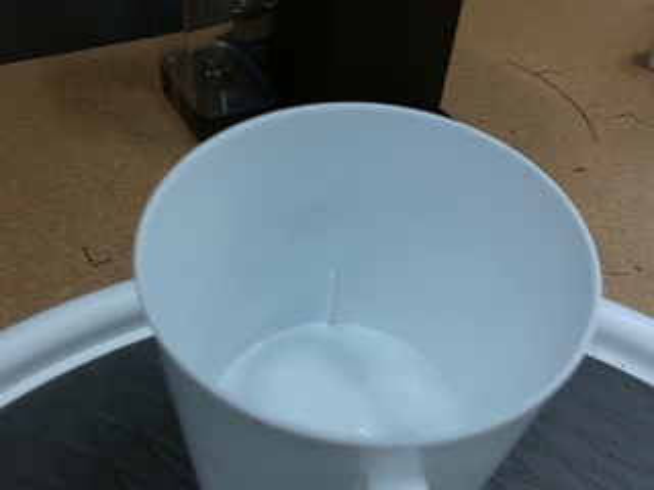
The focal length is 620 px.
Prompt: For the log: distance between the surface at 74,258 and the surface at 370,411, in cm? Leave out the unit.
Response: 34.4

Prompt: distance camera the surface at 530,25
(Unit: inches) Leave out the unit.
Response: 29.4

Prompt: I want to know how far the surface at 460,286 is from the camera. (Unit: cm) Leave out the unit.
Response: 13.6

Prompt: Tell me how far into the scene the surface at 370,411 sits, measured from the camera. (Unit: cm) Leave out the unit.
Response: 14.7

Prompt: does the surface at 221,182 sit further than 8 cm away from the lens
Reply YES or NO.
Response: YES.

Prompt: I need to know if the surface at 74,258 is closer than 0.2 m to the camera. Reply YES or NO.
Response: NO.

